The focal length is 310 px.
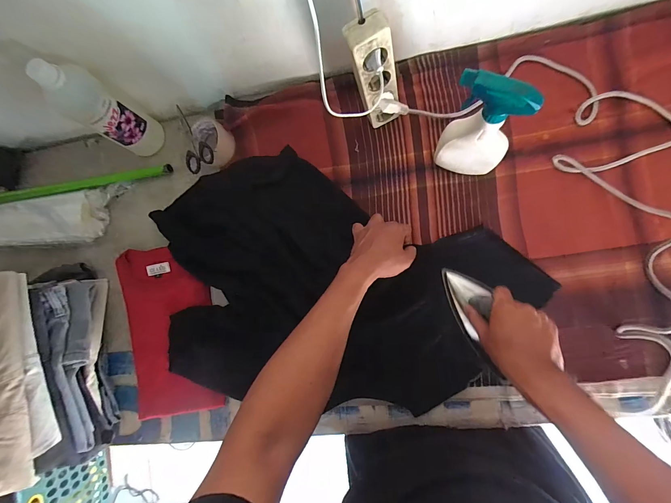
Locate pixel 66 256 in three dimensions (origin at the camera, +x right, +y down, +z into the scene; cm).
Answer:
(-62.1, 1.2, 70.8)

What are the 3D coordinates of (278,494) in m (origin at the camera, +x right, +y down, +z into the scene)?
(-0.056, 0.240, 0.304)

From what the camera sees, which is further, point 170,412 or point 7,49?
point 170,412

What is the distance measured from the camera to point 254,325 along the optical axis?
1.863 ft

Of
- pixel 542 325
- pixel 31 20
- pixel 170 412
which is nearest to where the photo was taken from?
pixel 542 325

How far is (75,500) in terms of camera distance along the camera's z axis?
91.4cm

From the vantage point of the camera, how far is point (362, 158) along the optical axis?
59.1 cm

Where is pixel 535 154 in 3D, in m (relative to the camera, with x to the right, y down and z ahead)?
(0.349, -0.170, 0.538)

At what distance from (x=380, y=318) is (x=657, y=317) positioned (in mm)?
428

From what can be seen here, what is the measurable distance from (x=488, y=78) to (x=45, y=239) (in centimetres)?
88.4

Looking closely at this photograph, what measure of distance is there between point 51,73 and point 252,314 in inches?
19.52

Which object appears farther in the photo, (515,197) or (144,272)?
(144,272)

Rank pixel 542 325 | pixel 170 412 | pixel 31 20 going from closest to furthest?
pixel 542 325 → pixel 31 20 → pixel 170 412

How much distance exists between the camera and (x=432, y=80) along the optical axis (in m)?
0.57

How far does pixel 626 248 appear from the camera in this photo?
0.50 metres

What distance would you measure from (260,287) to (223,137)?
0.981 feet

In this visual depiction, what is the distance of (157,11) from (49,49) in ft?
0.59

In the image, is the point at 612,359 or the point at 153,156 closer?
the point at 612,359

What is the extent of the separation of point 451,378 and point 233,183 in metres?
0.53

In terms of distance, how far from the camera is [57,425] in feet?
1.66

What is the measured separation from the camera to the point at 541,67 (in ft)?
1.78

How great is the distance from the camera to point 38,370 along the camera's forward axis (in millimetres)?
499

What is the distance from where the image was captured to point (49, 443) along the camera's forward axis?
0.50 meters
